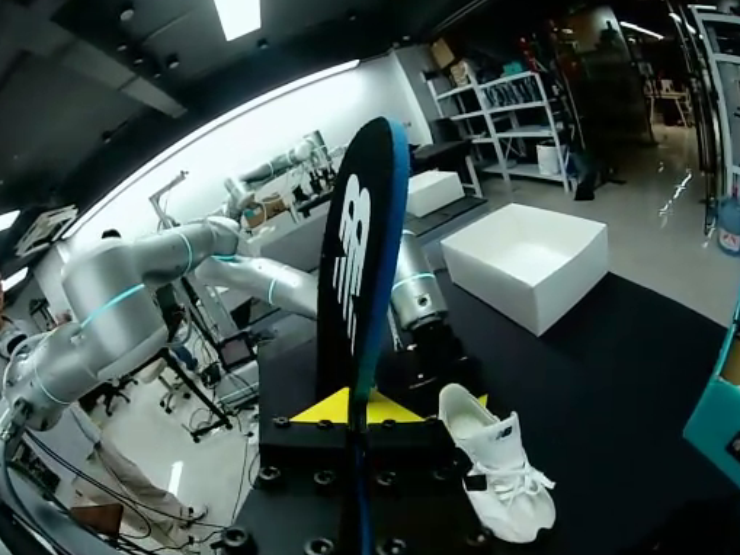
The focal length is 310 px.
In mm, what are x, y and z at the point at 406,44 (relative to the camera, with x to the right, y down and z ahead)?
(654, -3947, 4050)

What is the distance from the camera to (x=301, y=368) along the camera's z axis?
85.4cm

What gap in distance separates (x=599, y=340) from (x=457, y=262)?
438mm

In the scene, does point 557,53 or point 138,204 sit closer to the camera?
point 557,53

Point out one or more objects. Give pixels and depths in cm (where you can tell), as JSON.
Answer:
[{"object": "shoe", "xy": [502, 467], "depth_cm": 31.4}, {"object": "insole", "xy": [358, 253]}]

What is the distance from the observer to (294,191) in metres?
4.036

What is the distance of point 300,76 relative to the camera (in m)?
3.910

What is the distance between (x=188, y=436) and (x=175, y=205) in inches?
140.74

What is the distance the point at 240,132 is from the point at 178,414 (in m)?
3.922

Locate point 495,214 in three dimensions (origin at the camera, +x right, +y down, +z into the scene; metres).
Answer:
(0.392, -0.197, 0.887)

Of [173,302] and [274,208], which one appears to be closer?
[173,302]

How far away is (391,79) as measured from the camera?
169.52 inches

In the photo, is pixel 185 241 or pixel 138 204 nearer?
pixel 185 241

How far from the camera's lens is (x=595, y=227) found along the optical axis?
0.588 meters

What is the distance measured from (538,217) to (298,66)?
4.631 m

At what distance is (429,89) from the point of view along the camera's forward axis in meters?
4.384

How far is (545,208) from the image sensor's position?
9.142ft

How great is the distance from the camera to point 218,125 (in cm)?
385.9
